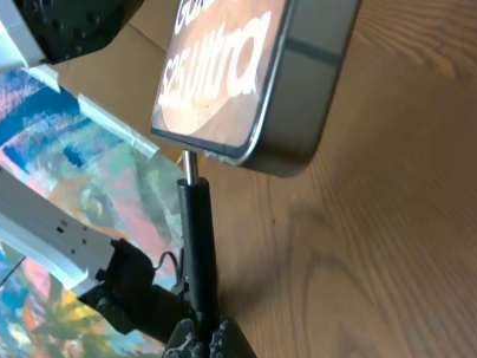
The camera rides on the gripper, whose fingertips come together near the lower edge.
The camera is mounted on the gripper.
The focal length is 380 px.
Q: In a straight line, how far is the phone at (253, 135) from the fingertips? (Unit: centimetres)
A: 6.7
